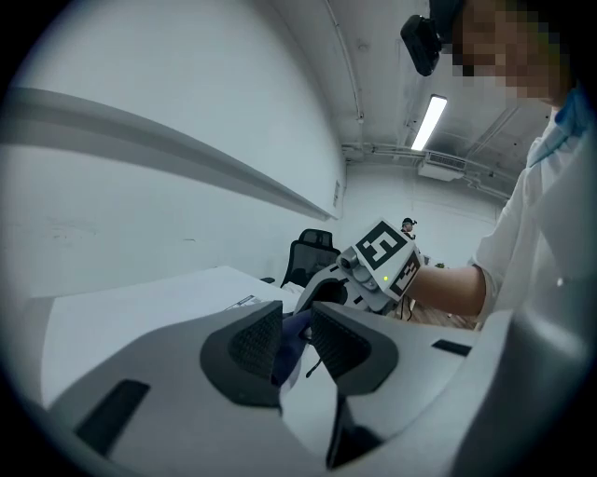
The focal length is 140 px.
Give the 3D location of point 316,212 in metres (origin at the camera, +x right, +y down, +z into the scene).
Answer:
(0.313, -0.384, 2.301)

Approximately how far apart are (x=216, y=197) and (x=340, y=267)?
0.859 metres

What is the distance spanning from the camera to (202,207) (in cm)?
72.0

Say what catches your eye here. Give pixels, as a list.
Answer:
- cloth (291, 338)

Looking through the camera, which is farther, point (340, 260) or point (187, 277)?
point (187, 277)

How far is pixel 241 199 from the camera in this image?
3.145ft

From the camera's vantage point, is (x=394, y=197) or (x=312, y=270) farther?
(x=394, y=197)

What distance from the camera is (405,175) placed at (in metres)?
2.755

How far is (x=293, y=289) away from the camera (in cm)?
116.8

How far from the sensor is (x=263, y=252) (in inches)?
51.16

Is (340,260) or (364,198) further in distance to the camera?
(364,198)

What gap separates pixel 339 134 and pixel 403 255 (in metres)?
2.944

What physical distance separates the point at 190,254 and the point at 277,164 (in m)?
0.879

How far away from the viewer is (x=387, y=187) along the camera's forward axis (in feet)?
9.624

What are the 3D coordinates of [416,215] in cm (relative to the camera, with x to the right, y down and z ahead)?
(278.3, -47.7, 271.2)

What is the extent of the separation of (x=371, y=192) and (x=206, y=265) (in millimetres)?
3505

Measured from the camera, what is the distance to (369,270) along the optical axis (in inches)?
6.03

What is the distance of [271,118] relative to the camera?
2.784 feet
